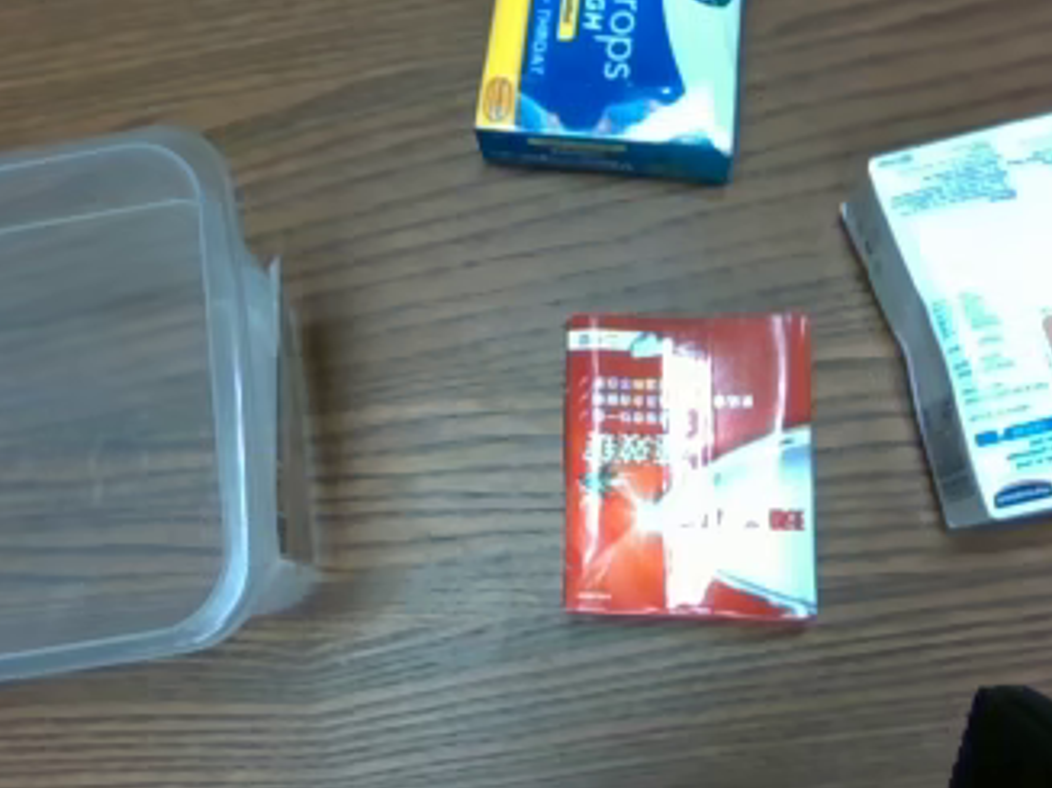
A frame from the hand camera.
In the real world, how wide is the red packet? Answer: Width-wise, the red packet comes in at 0.068 m.
